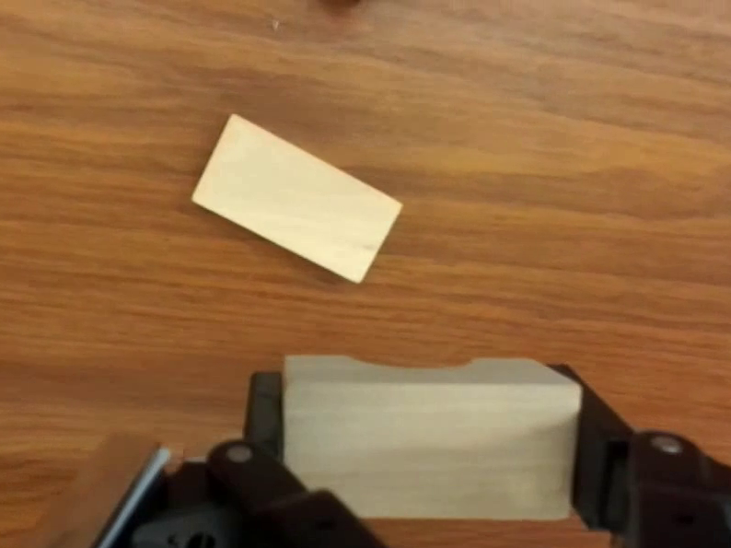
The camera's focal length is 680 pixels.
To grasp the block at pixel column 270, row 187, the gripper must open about 3.0 centimeters.
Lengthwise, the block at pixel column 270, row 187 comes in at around 6.1 centimeters.
